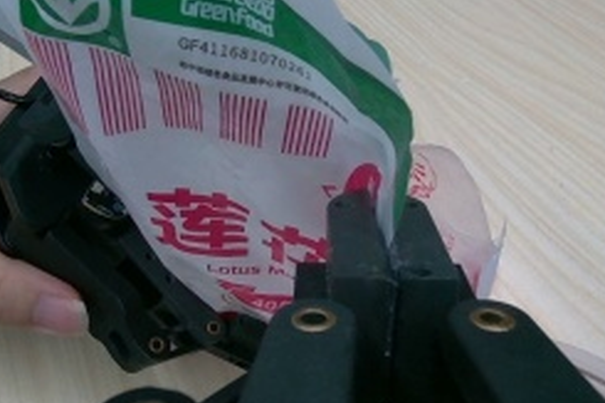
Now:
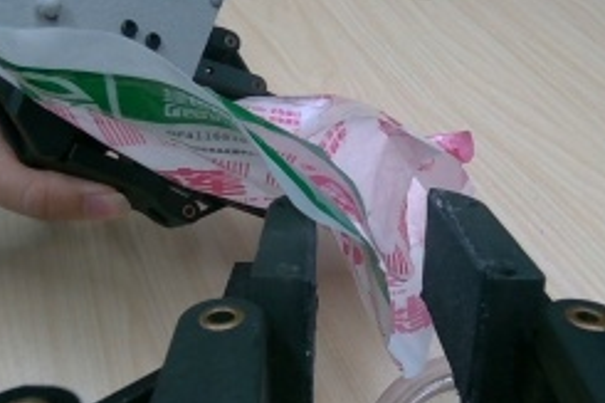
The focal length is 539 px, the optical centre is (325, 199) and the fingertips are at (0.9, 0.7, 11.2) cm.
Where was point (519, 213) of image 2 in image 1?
[534, 167]
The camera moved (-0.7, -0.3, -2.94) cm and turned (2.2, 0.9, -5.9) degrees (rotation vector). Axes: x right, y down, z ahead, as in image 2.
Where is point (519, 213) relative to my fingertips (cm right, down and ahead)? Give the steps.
In image 1: (534, 167)
Lens distortion: small
With the camera's turn undone = (534, 167) rotated by (-2.2, -0.9, 5.9) degrees = (525, 209)
Parallax in x = 525 - 519 = 6 px, too small to triangulate
Depth ≈ 32.8 cm
Right of the camera = (x - centre x) × depth / focal length = (519 - 325) × 32.8 / 539 = 11.8 cm
Down from the camera = (y - centre y) × depth / focal length = (213 - 199) × 32.8 / 539 = 0.9 cm
Offset = (right, down, depth) - fingertips = (11.8, 0.9, 32.8) - (0.9, 0.7, 11.2) = (10.9, 0.2, 21.6) cm
Is that point where the fingertips would close? no
